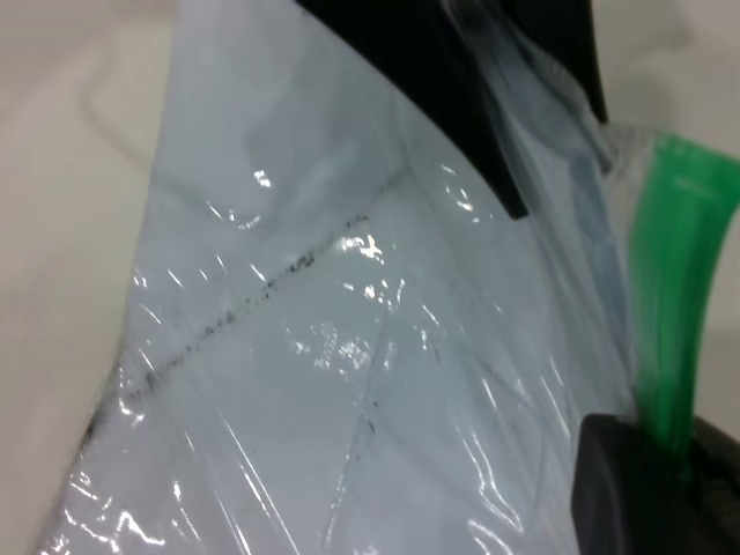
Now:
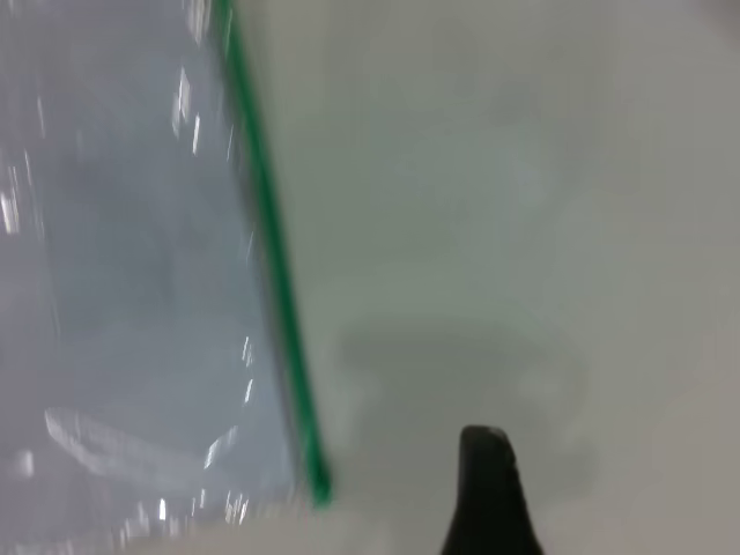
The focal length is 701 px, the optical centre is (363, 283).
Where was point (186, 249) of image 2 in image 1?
[549, 285]
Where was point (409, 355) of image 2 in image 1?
out of view
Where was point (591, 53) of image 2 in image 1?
out of view
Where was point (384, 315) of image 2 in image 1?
out of view
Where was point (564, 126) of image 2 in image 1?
out of view
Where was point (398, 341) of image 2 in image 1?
out of view
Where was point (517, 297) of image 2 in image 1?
out of view
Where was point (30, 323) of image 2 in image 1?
[309, 362]
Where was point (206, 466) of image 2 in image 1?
out of view
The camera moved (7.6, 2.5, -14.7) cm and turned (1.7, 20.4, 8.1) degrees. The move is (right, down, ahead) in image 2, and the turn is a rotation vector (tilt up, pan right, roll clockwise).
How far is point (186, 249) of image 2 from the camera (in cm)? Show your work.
In image 1: (549, 285)
Lens distortion: small
With the camera's turn undone = (549, 285) rotated by (-1.7, -20.4, -8.1) degrees = (296, 298)
Parallax in x = 296 − 186 = 110 px
Pixels from centre = 296 − 363 = -67 px
Depth = (focal length × move right − pixels from centre × move ahead) / parallax = (701 × 7.6 − (-67) × (-14.7)) / 110 = (5327.6 − 984.9) / 110 = 4342.7 / 110 = 39.5 cm
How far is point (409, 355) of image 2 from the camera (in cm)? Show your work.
In image 1: out of view, so can't triangulate
Depth by eye ≈ 41.0 cm
